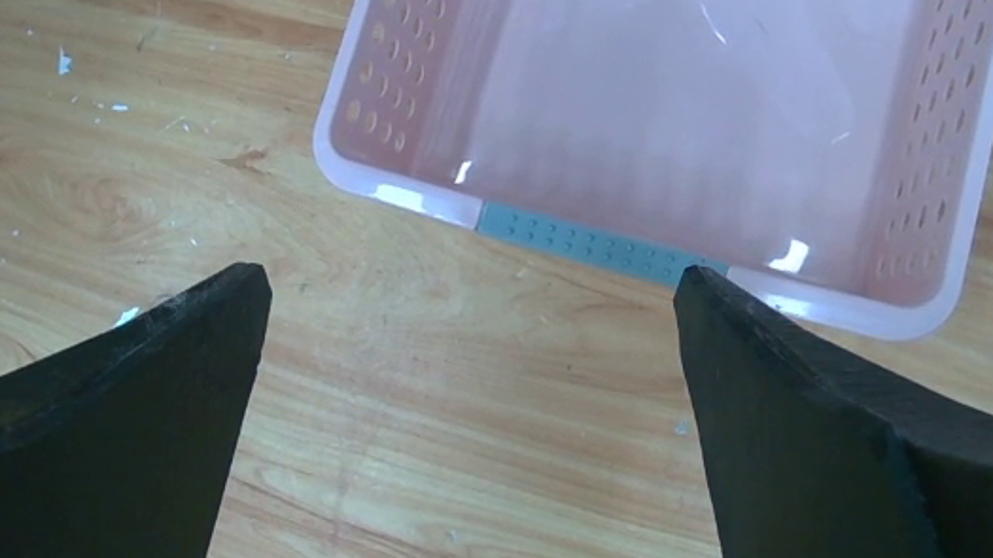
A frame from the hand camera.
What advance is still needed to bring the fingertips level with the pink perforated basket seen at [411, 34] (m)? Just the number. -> 0.17
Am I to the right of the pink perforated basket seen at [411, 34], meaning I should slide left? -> yes
